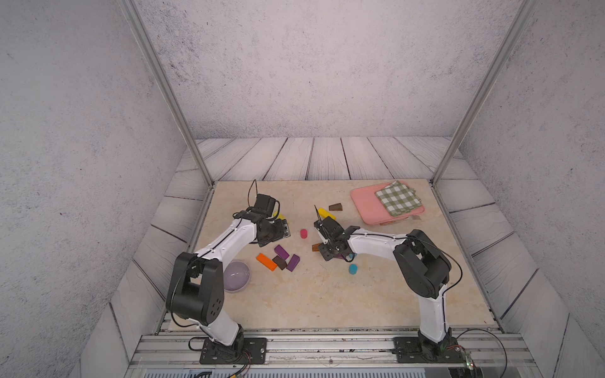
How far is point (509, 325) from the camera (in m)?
0.819
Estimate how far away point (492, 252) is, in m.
0.898
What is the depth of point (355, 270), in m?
0.908
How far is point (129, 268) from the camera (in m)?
0.720
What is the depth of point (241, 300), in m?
0.854
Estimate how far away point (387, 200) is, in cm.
113.5
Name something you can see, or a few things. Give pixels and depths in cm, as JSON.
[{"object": "purple triangular block", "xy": [280, 251], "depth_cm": 97.3}, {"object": "purple rectangular block", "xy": [294, 261], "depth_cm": 93.6}, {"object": "aluminium front rail", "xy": [491, 351], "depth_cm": 75.5}, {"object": "dark brown triangular block", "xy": [338, 207], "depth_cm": 112.3}, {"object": "pink plastic tray", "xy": [384, 203], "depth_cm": 112.5}, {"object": "green white checkered cloth", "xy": [399, 199], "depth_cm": 113.9}]
